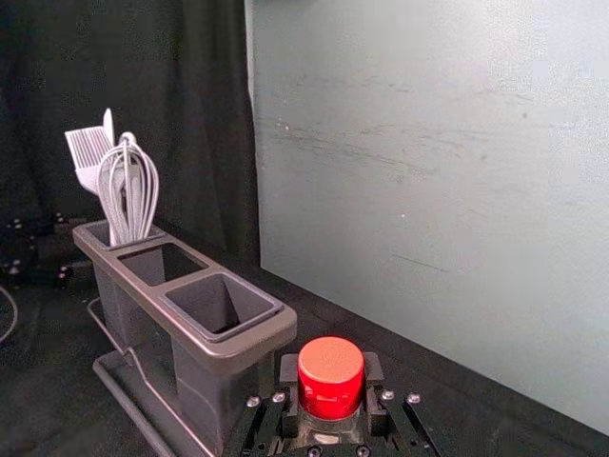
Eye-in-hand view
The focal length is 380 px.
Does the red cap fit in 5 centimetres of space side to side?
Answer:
Yes
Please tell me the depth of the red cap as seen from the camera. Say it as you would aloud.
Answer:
Fourteen centimetres
